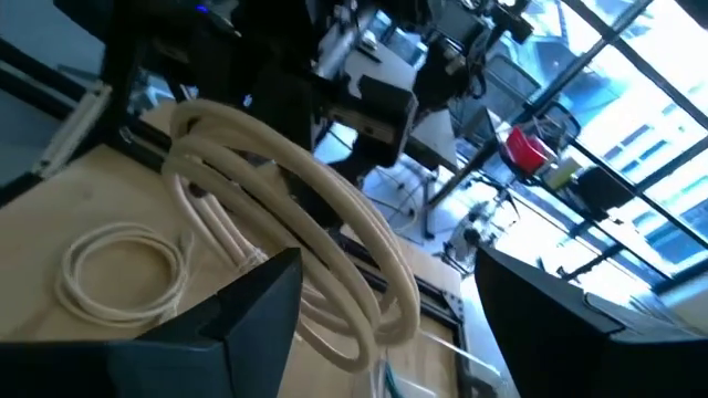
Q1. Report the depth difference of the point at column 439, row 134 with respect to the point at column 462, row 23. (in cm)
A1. 67.1 cm

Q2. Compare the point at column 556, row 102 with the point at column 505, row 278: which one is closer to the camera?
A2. The point at column 505, row 278

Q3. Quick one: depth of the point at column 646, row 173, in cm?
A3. 361.9 cm

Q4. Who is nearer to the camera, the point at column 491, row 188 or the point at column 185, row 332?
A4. The point at column 185, row 332

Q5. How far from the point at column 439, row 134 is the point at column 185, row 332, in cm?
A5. 109.4 cm

